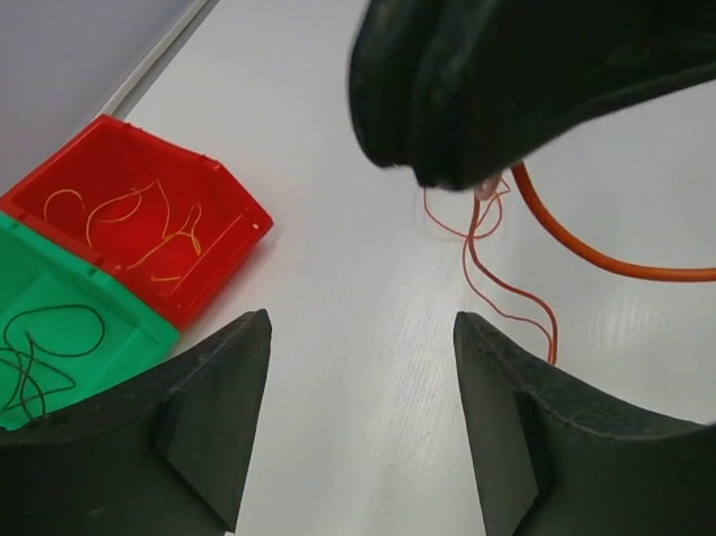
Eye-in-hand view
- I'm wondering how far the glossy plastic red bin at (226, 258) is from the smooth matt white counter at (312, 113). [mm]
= 213
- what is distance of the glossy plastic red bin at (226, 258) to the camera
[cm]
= 42.4
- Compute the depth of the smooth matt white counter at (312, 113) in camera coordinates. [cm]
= 55.5
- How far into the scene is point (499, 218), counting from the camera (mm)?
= 455
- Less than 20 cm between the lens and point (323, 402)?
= No.
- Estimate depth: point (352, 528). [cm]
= 33.5
